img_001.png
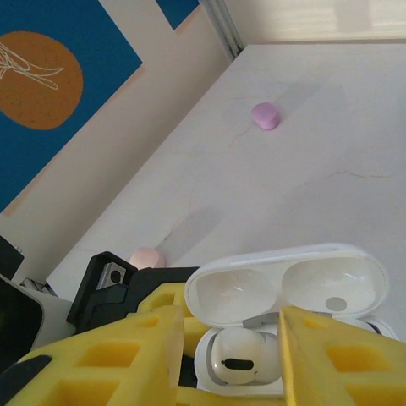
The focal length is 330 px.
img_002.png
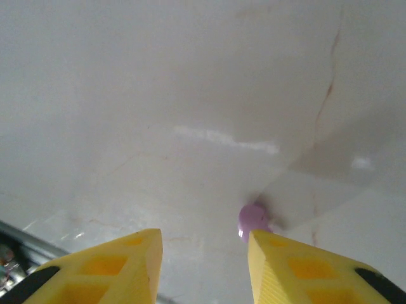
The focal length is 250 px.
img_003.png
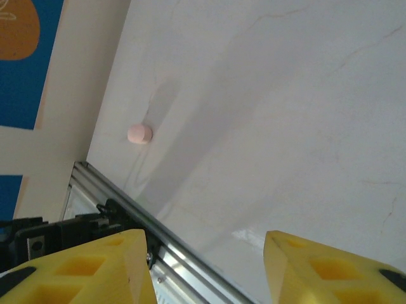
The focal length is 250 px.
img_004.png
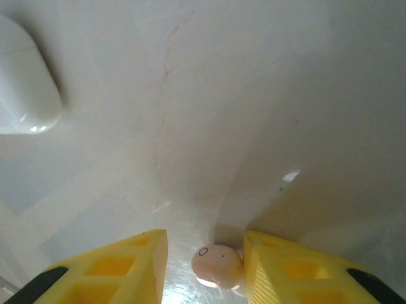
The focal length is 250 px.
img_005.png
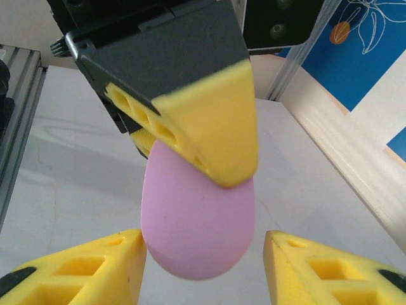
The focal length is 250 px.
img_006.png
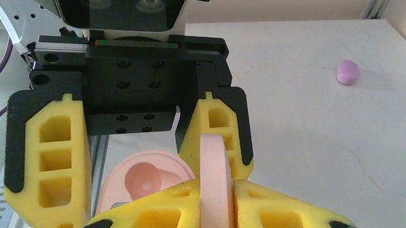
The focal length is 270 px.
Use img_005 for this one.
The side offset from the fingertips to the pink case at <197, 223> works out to 0.003 m to the left.
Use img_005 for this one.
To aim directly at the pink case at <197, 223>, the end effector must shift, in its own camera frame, up.
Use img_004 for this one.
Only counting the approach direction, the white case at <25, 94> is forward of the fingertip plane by 0.018 m.
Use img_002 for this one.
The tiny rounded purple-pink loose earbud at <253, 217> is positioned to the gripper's right.
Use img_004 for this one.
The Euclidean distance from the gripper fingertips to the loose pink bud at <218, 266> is 0.010 m.
